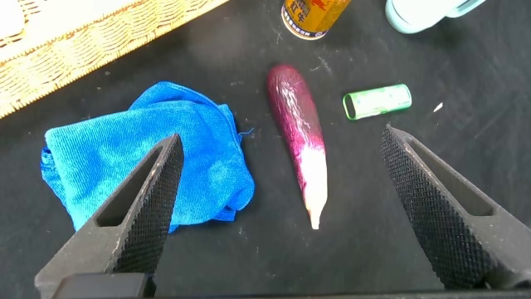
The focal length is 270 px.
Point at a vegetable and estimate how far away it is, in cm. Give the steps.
Pixel: (292, 104)
Edge pixels: (279, 66), (325, 203)
Size in the image = sqrt((325 - 279)**2 + (203 - 66)**2) = 145 px
Real size ~ 14.9 cm
Distance from the camera = focal length * real size / size in the image = 270 * 14.9 / 145 = 27.7 cm
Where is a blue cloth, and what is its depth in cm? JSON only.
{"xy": [94, 149], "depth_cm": 19.3}
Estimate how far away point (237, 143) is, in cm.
25.4
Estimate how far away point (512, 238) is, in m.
0.068
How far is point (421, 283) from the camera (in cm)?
29.8
